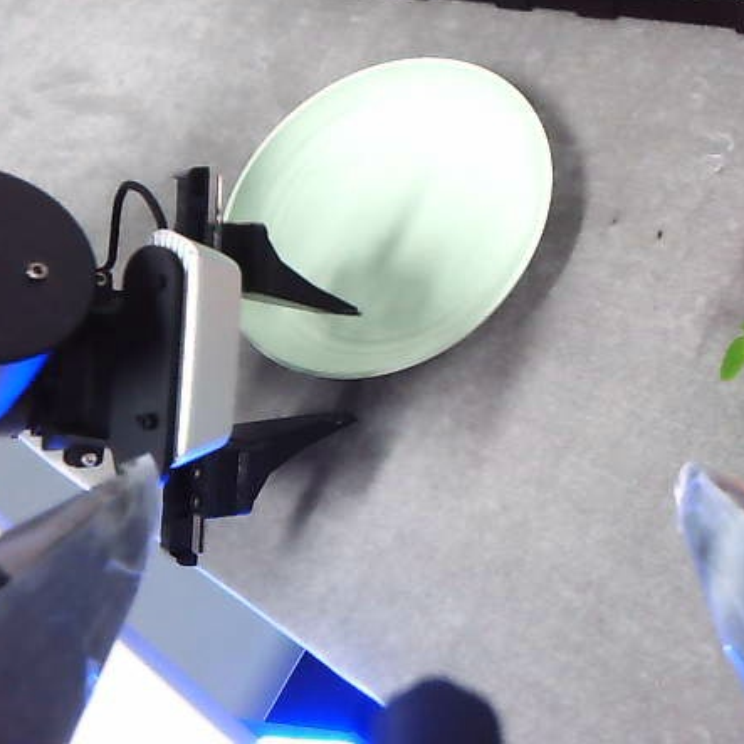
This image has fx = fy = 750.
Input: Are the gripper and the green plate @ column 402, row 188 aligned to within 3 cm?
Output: yes
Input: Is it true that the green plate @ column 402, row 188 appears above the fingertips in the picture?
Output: yes
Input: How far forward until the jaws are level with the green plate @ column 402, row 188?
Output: 33.7 cm
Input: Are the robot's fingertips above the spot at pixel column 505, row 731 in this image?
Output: yes
